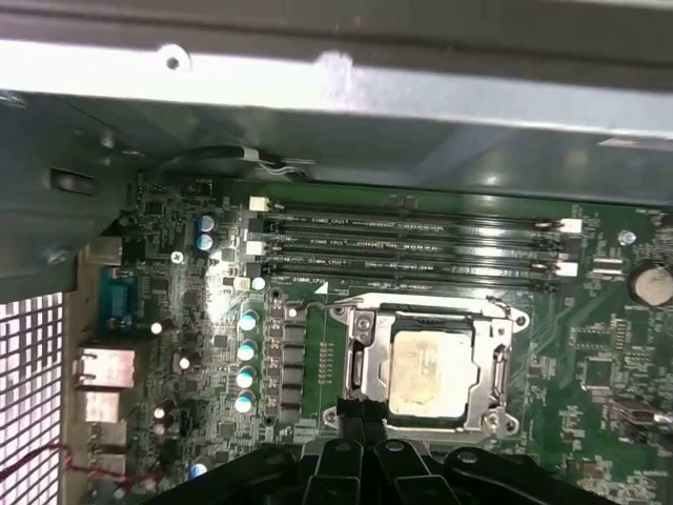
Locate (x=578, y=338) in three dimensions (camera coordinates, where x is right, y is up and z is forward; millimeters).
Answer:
(129, -42, 219)

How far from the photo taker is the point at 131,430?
20.7cm

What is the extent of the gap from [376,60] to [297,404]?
0.604 ft

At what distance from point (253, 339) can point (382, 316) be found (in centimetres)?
6.7

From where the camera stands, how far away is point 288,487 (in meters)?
0.10

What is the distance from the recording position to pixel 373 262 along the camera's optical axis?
0.697ft

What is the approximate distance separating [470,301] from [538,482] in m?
0.12

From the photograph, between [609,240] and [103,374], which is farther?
[609,240]

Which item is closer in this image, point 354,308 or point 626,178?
point 626,178

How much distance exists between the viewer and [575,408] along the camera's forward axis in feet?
0.72

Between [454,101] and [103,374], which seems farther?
[103,374]

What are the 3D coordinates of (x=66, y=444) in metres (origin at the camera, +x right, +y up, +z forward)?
(-0.117, -0.081, 0.179)

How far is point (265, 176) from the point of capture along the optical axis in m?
0.20

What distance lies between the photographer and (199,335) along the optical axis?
21.4 cm

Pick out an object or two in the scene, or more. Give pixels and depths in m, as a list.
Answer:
- cpu [430,368]: 0.209 m

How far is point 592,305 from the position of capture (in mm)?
218

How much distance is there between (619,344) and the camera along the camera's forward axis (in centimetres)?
22.0
